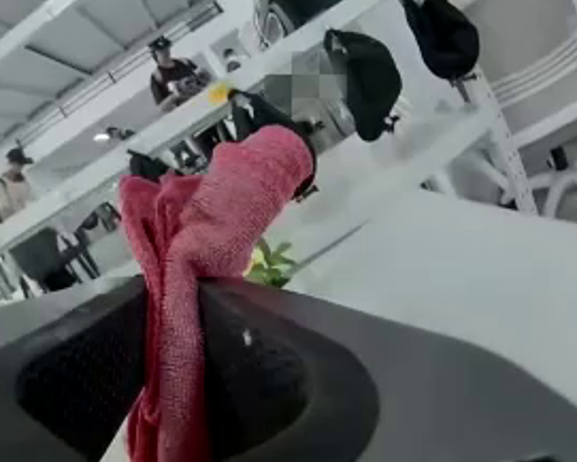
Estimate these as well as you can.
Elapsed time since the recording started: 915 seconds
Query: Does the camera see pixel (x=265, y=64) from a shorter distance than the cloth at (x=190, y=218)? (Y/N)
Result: N
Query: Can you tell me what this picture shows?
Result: A dark gripper holds a pinkish-red cloth in a bright, tilted view of a white room, with black caps hanging above and people in the background.
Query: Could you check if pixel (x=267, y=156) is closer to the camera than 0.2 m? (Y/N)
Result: Y
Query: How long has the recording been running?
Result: The recording has been running for 915 seconds.
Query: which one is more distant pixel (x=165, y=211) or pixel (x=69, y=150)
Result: pixel (x=69, y=150)
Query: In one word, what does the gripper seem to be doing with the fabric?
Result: Holding
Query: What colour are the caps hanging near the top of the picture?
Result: Black
